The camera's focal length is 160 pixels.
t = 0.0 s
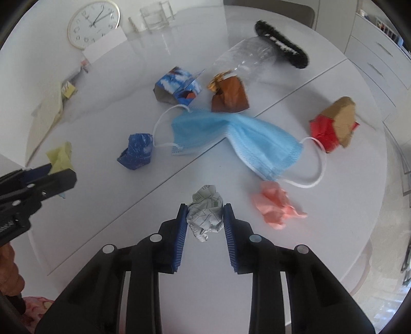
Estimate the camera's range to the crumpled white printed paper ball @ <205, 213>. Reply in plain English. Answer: Estimated at 112mm.
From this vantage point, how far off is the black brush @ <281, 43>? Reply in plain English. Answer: The camera is 169mm from the black brush @ <281, 43>.
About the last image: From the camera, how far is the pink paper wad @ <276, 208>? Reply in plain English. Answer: The camera is 134mm from the pink paper wad @ <276, 208>.
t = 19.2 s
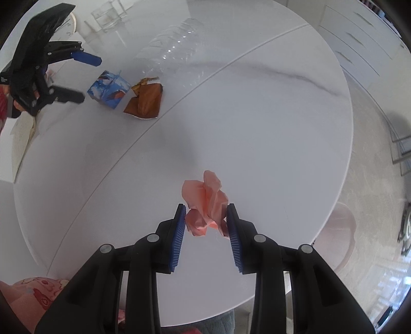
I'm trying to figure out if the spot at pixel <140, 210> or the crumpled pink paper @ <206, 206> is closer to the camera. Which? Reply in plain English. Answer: That's the crumpled pink paper @ <206, 206>.
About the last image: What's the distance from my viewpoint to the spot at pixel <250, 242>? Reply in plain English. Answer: 75mm, roughly.
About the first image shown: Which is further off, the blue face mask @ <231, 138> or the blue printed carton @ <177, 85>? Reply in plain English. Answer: It would be the blue printed carton.
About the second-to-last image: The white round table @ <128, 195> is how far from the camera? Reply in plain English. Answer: Around 187mm.
